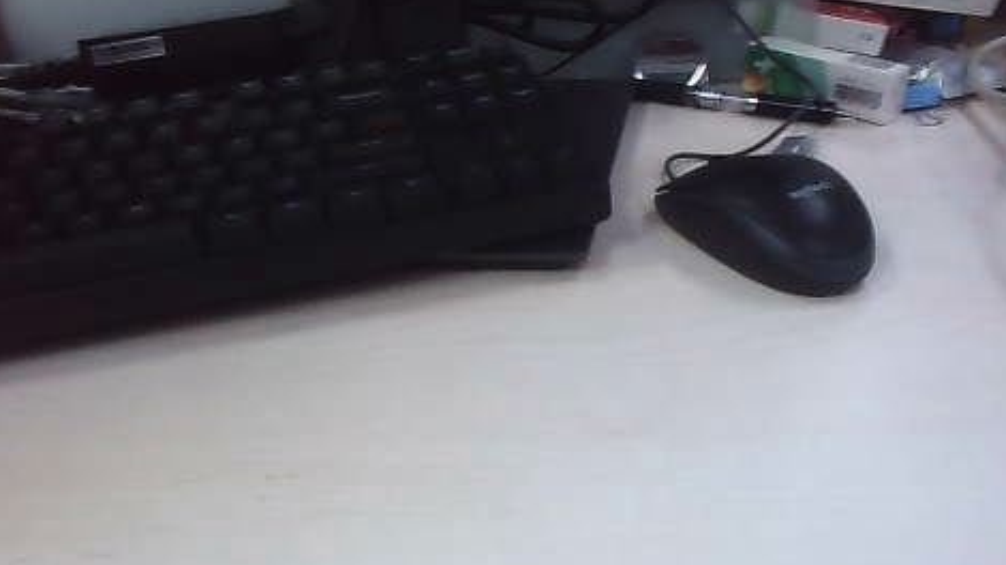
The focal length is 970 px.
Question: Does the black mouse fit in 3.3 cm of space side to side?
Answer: No.

